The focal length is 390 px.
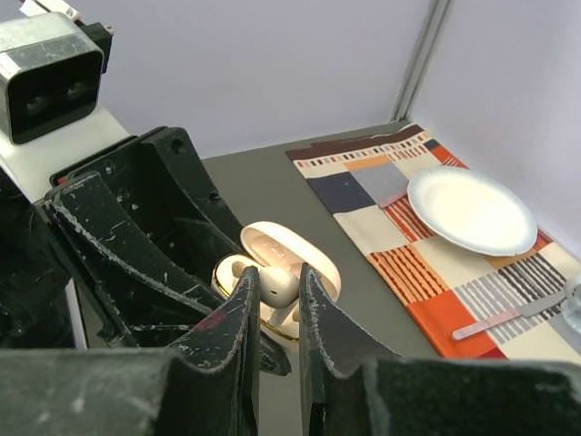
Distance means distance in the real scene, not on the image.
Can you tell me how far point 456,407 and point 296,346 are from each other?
0.14 meters

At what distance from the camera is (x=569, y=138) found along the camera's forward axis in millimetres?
626

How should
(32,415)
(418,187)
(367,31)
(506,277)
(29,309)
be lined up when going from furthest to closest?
(367,31) → (418,187) → (506,277) → (29,309) → (32,415)

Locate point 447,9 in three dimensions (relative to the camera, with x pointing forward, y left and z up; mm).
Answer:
(758, -306, 406)

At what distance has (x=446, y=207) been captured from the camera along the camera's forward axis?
65.4 cm

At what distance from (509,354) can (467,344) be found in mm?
55

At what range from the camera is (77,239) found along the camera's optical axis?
165 millimetres

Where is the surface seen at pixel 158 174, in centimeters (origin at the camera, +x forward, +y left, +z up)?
(19.8, 6.6, 2.2)

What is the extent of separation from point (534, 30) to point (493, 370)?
2.570 feet

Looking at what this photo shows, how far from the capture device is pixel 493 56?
2.316 ft

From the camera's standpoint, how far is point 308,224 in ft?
1.98

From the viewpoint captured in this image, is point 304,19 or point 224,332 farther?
point 304,19

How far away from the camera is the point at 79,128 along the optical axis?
0.18 m

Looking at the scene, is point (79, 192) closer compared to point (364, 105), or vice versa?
point (79, 192)

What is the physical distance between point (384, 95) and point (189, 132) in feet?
1.44

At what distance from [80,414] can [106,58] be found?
0.599ft

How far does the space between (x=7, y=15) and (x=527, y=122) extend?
0.79 m

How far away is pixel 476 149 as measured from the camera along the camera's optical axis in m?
0.78

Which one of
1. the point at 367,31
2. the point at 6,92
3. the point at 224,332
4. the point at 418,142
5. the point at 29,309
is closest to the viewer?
the point at 224,332

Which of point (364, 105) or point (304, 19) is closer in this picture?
point (304, 19)

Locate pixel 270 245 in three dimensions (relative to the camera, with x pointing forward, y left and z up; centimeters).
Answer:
(18.2, 0.9, -1.3)

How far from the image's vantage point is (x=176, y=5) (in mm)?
547

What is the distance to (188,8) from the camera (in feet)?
1.83
